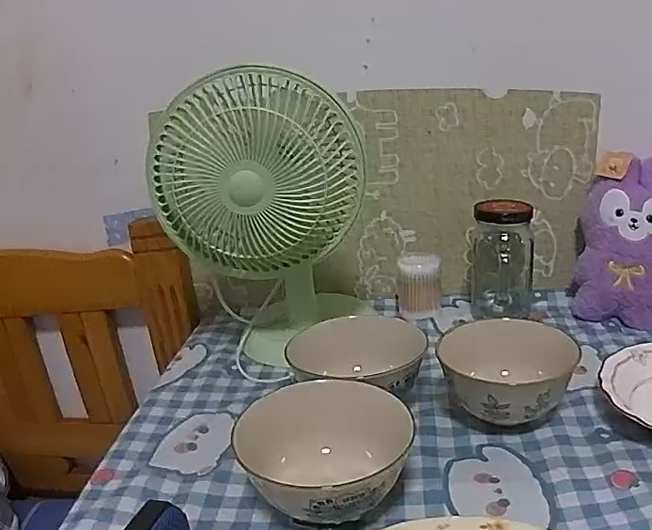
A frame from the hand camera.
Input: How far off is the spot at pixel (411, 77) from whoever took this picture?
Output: 69.8 cm
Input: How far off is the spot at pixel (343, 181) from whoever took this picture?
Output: 54.3 cm
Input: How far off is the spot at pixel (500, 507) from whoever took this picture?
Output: 38.1 cm
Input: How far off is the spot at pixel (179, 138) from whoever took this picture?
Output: 53.4 cm
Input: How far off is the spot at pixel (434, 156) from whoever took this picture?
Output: 72.7 cm
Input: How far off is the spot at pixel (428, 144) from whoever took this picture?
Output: 72.2 cm
